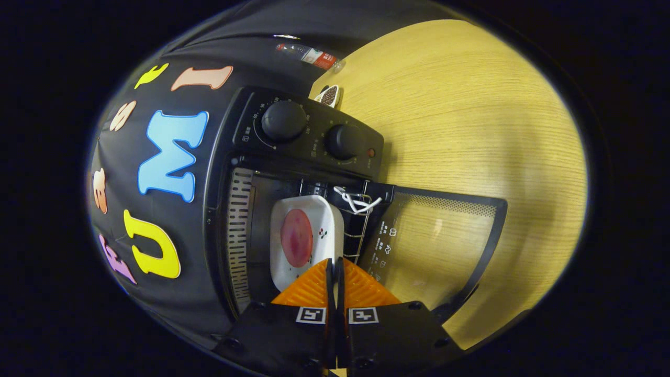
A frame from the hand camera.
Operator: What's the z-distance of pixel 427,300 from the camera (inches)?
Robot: The camera is 5.4 in from pixel 427,300.
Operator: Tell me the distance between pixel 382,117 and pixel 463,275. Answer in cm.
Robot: Estimated: 24.9 cm.
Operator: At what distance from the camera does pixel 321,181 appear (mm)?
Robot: It's 161 mm away.
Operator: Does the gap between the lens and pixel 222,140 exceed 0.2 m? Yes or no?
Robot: no
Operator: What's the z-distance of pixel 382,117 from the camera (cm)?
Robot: 21.9 cm or so.
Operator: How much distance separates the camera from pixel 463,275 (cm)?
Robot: Pixel 463,275 sits about 11.5 cm away.
